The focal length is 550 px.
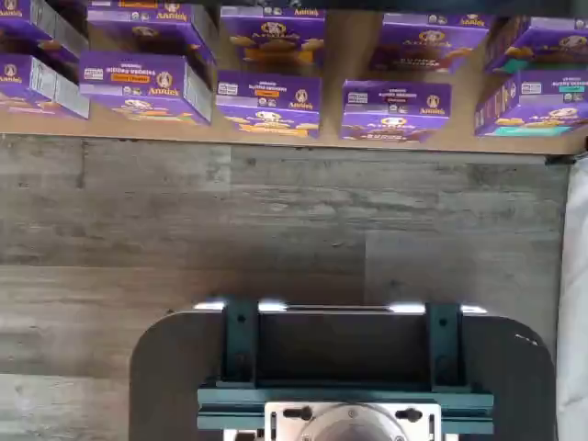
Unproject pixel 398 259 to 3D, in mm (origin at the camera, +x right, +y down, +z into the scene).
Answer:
(173, 52, 995)

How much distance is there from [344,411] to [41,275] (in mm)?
682

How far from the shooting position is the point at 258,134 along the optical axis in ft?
3.032

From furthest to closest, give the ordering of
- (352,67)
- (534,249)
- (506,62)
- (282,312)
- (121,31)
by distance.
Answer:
(534,249), (352,67), (506,62), (121,31), (282,312)

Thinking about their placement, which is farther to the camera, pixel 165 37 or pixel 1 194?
pixel 1 194

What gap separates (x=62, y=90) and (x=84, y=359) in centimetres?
48.2

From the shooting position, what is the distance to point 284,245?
1.001 m

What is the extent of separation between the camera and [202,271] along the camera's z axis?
1006 millimetres

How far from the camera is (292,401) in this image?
60.0 cm

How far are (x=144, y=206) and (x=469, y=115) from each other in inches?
23.15

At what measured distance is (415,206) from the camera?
994mm

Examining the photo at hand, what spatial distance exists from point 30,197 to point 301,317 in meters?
0.624

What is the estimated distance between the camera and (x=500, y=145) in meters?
0.919

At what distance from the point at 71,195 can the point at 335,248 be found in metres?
0.491

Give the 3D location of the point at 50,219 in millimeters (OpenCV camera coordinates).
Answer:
(-459, -21, 1016)

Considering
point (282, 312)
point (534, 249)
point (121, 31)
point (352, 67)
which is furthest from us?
point (534, 249)

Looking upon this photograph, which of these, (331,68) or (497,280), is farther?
(497,280)

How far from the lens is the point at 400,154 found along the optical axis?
3.263 ft

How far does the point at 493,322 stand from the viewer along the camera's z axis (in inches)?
26.11

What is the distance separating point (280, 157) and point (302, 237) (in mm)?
150

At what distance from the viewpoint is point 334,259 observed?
99.8cm

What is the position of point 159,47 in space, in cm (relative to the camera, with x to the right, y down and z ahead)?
(-21.4, -27.5, 83.6)

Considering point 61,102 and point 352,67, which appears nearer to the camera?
point 61,102
